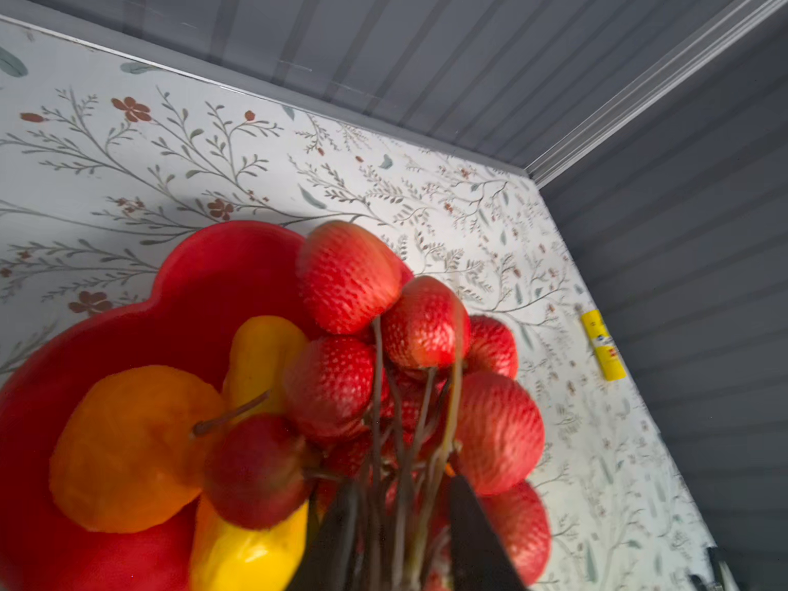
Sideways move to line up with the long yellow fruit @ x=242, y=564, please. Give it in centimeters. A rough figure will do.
6 left
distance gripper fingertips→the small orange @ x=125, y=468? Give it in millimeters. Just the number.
94
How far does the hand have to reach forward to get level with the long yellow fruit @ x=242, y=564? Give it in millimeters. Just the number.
8
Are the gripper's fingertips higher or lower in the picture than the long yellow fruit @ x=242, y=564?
higher
